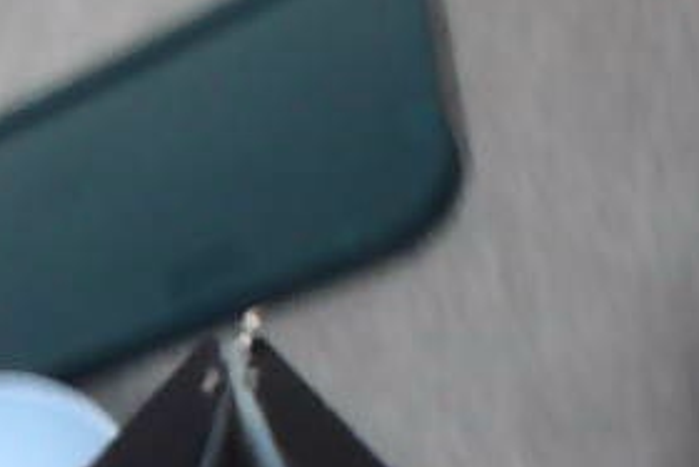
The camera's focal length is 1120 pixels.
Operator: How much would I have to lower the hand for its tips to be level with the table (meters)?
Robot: approximately 0.113 metres
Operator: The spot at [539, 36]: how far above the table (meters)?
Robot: approximately 0.000 metres
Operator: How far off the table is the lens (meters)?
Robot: approximately 0.201 metres
